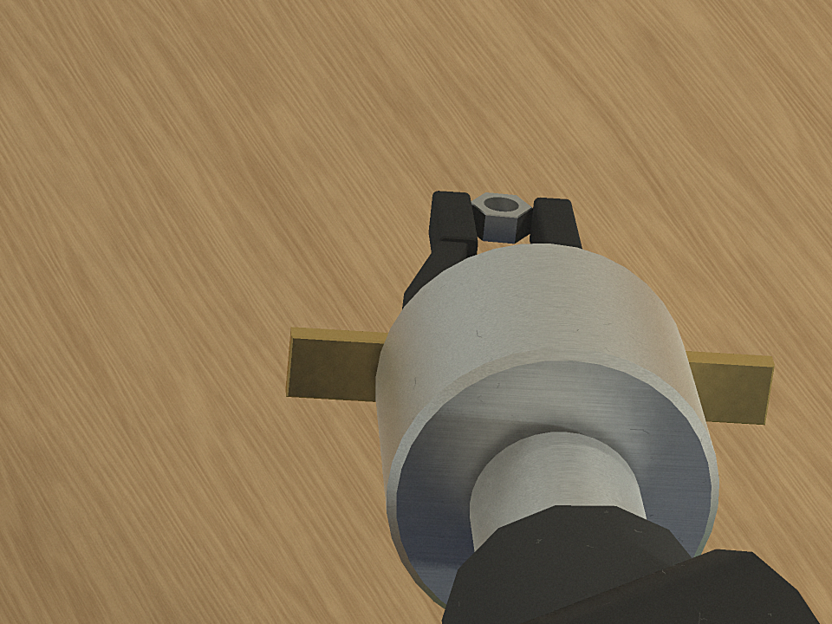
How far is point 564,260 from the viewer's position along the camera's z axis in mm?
823

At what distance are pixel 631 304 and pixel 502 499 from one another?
0.076 m

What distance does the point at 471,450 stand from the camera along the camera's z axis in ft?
2.576

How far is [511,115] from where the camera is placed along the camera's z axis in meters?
2.664

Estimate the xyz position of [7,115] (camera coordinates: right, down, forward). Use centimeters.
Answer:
(-32.9, -15.8, 262.2)

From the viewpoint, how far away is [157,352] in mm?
2482

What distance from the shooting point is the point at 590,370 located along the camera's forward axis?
77.8 centimetres

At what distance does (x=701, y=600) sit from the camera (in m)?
0.670

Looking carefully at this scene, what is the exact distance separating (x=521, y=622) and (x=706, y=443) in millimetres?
113

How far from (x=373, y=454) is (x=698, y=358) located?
62.67 inches

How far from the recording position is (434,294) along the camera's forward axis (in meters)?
0.825

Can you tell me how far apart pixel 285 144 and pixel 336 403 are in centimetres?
26.4

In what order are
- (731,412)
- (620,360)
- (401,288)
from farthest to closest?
1. (401,288)
2. (731,412)
3. (620,360)

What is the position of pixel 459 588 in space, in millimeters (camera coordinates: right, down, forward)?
(10, 62, 728)

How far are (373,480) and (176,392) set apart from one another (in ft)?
0.549

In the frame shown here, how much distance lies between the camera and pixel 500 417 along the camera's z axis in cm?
78.2

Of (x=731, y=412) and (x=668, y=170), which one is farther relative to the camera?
(x=668, y=170)

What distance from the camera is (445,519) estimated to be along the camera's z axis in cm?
79.3

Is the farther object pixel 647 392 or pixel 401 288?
pixel 401 288

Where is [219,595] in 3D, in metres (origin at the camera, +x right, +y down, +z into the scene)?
(-0.141, 0.204, 2.347)

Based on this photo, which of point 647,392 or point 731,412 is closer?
point 647,392

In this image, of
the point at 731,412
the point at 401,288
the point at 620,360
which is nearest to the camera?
the point at 620,360

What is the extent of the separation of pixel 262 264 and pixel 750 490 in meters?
0.421
